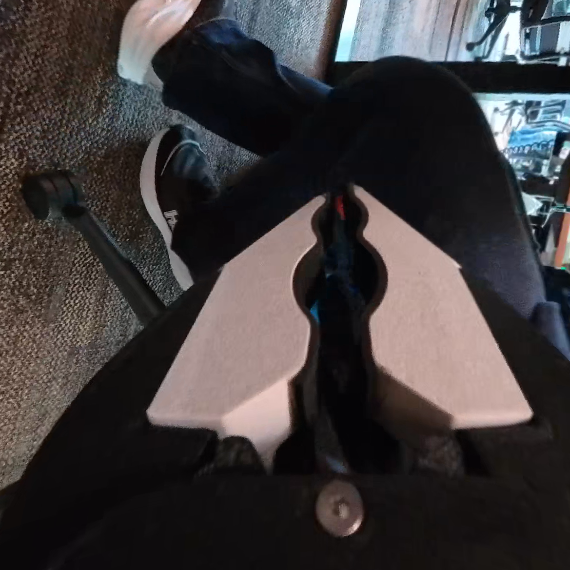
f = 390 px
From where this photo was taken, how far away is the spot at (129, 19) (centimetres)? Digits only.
52.3
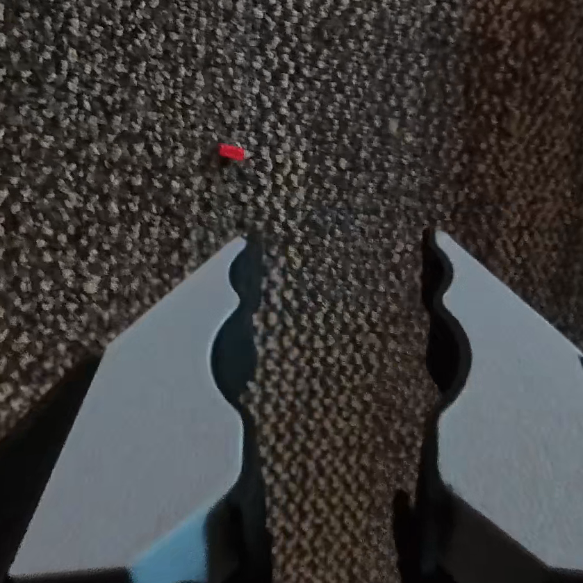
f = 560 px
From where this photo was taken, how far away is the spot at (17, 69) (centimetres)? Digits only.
20.7
